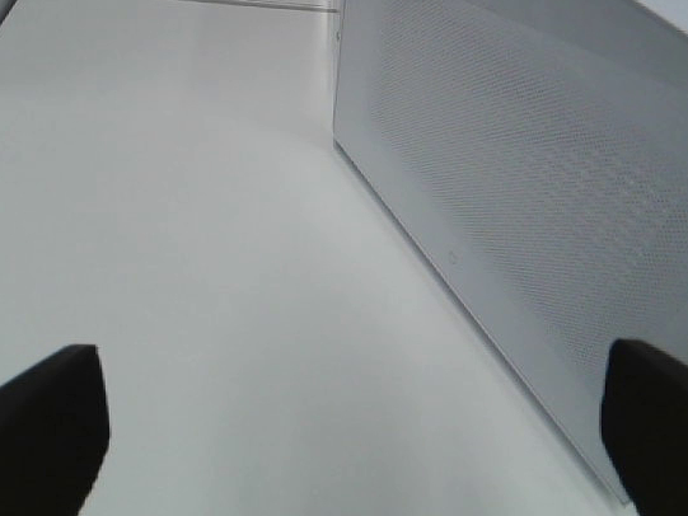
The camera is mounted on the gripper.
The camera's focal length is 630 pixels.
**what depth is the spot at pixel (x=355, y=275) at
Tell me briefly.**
The distance from the camera to the spot at pixel (x=355, y=275) is 44.6 centimetres.

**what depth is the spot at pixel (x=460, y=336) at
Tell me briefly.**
The distance from the camera to the spot at pixel (x=460, y=336) is 41.9 centimetres.

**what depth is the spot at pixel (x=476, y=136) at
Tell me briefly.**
The distance from the camera to the spot at pixel (x=476, y=136) is 35.2 centimetres.

